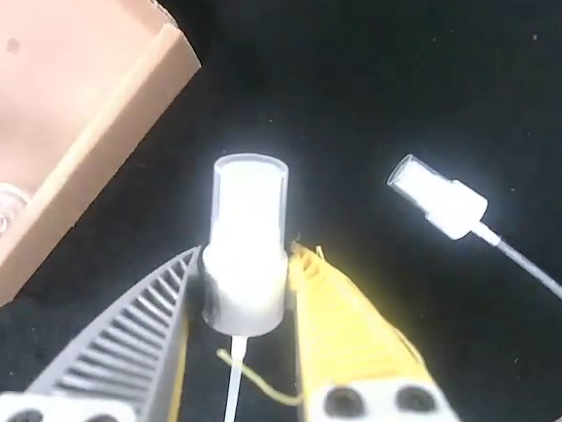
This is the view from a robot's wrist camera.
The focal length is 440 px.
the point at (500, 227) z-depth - 22.8 cm
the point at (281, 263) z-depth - 12.0 cm
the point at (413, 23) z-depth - 22.2 cm
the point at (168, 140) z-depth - 22.3 cm
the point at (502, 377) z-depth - 23.1 cm
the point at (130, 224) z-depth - 22.5 cm
